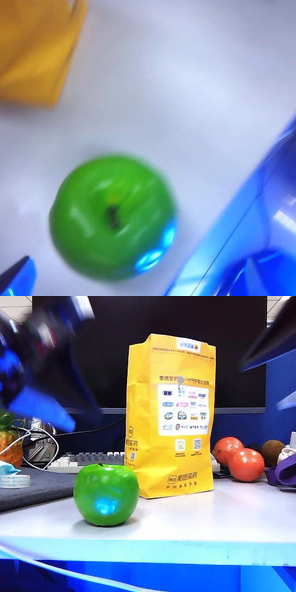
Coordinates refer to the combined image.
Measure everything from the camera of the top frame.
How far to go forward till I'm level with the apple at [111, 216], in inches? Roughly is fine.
Approximately 2 inches
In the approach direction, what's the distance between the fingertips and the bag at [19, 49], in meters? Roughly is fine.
Approximately 0.14 meters
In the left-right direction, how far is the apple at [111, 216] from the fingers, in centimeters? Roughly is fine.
2 centimeters to the left
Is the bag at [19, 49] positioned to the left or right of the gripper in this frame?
Left
